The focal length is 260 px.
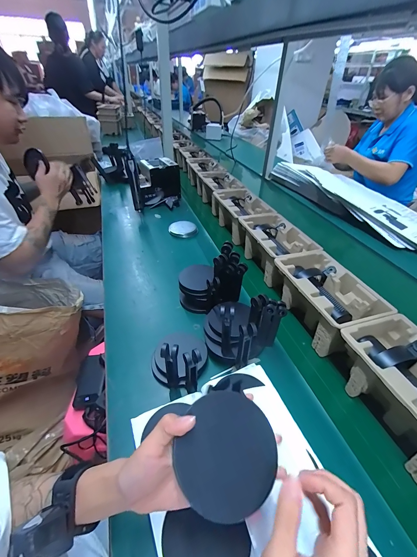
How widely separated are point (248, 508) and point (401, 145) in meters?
1.57

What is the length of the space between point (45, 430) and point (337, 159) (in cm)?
172.5

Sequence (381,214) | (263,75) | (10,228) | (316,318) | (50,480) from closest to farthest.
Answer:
(50,480)
(316,318)
(10,228)
(381,214)
(263,75)

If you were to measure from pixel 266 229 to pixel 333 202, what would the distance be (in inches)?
19.24

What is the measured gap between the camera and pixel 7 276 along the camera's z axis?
793 millimetres

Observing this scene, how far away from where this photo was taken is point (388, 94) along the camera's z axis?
1201mm

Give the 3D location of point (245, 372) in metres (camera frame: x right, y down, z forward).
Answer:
(0.063, 0.158, 0.432)

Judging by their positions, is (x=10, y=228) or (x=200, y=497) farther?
(x=10, y=228)

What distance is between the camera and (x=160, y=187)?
1056 millimetres

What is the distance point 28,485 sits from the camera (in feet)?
0.98

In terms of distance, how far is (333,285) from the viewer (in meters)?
0.57

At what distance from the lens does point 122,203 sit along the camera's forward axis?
43.25 inches

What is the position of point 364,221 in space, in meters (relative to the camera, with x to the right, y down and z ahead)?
(0.601, -0.217, 0.981)

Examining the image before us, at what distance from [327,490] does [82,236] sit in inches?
48.77

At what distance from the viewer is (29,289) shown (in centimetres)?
81.9

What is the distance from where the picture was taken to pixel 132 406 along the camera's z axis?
0.42 metres

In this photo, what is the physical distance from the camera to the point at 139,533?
348mm

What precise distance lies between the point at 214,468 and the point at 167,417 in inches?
2.39

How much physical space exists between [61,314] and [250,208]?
2.239ft

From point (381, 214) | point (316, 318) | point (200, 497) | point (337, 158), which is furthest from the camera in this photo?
point (337, 158)

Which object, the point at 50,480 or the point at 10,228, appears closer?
the point at 50,480

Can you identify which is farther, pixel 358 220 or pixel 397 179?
pixel 397 179

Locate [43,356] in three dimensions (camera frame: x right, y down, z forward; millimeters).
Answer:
(-493, 234, 763)
